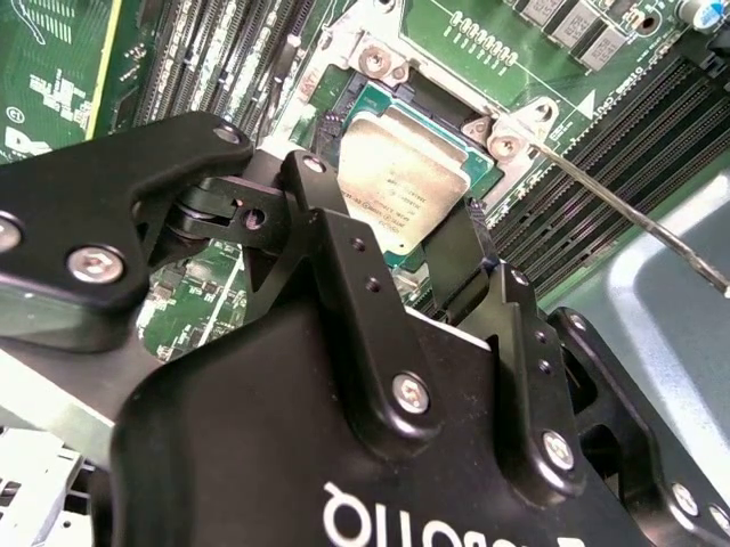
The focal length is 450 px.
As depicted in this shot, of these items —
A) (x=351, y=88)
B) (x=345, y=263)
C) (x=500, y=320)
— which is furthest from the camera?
(x=351, y=88)

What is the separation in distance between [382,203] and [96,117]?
0.085 m

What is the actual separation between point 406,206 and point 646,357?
92 mm

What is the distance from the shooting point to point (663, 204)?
154 mm

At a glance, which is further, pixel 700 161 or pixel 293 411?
pixel 700 161

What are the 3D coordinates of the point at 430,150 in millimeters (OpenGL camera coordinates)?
(21, 38, -141)

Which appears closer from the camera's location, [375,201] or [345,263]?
[345,263]

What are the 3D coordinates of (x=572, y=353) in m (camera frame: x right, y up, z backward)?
(0.055, -0.021, -0.118)

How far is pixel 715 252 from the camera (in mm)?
141

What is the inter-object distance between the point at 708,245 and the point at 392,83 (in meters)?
0.113

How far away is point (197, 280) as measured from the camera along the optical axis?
7.33 inches

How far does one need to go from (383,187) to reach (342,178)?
0.014 meters

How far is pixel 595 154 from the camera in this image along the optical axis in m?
0.141

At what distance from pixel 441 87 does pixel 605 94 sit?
4.8 centimetres

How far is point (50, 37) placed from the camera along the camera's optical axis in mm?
126

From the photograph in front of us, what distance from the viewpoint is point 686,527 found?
0.081 m

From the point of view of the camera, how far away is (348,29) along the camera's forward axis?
4.72 inches

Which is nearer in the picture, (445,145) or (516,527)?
(516,527)

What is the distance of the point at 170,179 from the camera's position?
0.281 ft

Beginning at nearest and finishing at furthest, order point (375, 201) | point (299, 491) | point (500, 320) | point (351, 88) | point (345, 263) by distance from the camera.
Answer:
point (299, 491) → point (345, 263) → point (500, 320) → point (351, 88) → point (375, 201)

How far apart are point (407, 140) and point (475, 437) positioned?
3.60 inches

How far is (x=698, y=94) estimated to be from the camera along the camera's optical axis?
0.127 metres

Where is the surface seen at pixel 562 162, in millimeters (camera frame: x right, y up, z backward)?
(55, 30, -124)
